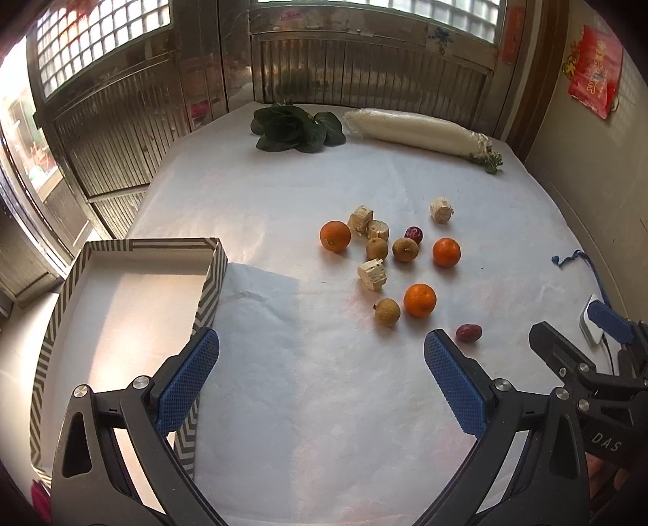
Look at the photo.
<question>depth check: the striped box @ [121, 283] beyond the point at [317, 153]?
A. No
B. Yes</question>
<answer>A.</answer>
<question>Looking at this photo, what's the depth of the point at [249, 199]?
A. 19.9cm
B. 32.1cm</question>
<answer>B.</answer>
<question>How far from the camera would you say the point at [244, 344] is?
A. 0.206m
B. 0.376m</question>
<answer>A.</answer>
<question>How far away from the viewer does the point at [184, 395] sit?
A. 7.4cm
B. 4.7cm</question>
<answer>A.</answer>
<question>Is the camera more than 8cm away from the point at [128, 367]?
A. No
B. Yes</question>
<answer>B.</answer>
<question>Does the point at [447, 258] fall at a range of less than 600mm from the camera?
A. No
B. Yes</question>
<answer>B.</answer>
